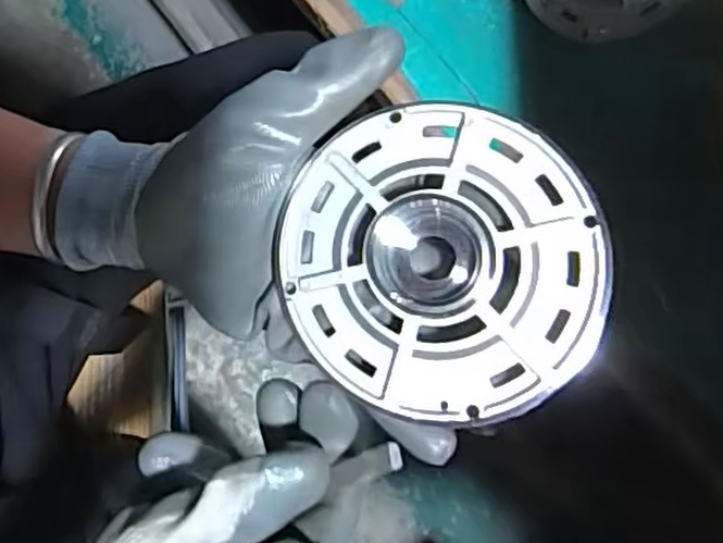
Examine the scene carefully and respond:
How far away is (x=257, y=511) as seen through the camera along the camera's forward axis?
0.245 metres

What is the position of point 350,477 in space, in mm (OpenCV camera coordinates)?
(-5, 63, 250)

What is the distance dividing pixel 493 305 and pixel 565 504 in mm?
790

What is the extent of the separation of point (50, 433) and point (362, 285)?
0.306 metres

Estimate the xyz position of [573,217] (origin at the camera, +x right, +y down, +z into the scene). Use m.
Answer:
(0.069, -0.020, 0.265)

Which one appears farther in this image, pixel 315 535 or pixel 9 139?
pixel 9 139

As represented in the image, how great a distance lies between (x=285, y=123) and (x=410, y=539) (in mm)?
978

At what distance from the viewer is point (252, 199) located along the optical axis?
0.275 m

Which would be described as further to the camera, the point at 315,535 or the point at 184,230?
the point at 184,230

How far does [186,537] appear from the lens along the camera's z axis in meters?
0.234

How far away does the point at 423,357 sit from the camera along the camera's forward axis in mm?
271

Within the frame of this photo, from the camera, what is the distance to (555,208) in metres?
0.267

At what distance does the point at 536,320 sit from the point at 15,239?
21.9cm

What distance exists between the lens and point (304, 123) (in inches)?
10.65

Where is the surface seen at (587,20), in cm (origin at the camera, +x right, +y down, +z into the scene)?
(13.4, -15.3, 46.1)

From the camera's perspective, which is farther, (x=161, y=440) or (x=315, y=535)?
(x=161, y=440)

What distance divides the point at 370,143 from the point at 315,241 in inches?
1.65

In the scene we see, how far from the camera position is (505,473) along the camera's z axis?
1.033 meters

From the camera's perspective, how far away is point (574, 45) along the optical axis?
46.9cm

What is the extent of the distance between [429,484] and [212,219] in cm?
92.0

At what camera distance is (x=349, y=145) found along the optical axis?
0.278m
